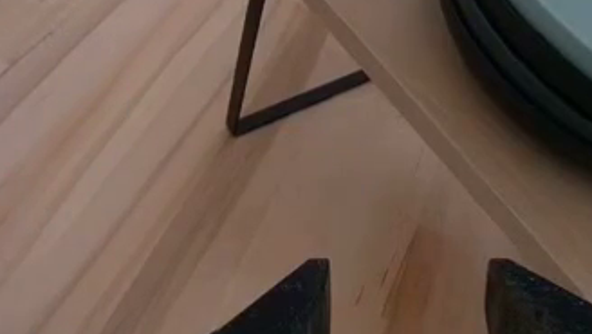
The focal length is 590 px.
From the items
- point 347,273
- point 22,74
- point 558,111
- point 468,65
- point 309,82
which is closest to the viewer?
point 558,111

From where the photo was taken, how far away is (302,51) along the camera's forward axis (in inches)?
17.93

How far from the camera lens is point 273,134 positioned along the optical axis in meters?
0.406

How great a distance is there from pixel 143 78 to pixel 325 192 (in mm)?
145

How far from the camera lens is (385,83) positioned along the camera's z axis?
25.3cm

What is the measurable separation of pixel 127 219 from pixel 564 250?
0.242m

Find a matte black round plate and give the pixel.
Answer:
(524, 83)

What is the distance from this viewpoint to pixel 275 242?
360 millimetres

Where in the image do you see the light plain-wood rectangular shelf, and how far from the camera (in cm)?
[506,167], 23.2 cm

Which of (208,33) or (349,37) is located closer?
(349,37)

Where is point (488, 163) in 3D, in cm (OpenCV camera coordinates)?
(7.8, -0.2, 23.1)

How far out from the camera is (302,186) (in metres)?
0.387

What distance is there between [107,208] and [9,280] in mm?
62

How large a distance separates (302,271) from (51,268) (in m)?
0.266

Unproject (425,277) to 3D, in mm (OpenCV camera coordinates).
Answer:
(83, 71, 366)

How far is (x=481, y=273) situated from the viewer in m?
0.376

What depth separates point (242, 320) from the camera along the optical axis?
79 mm

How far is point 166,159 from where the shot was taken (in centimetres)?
37.8

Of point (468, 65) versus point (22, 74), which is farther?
point (22, 74)
